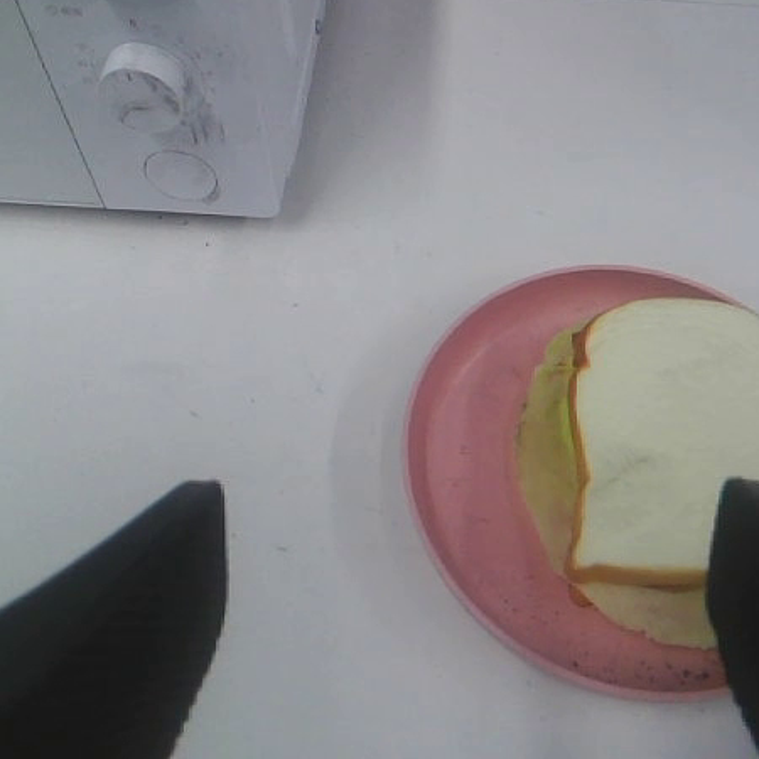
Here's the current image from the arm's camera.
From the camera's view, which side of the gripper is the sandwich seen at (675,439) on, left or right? right
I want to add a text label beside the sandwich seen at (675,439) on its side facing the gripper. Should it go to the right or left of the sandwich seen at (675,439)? left
